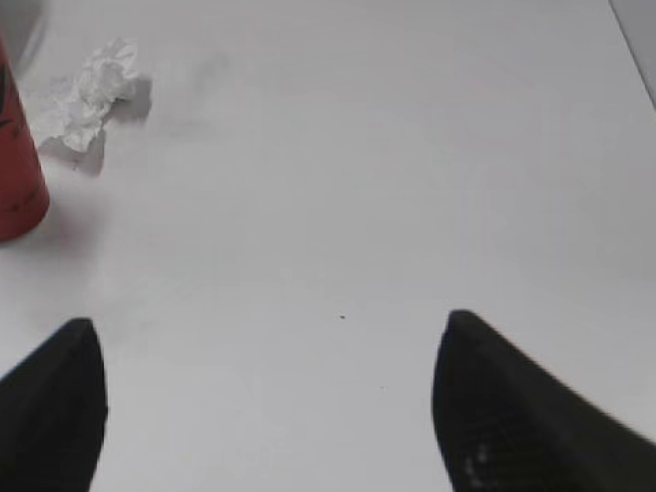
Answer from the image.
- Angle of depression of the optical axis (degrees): 52
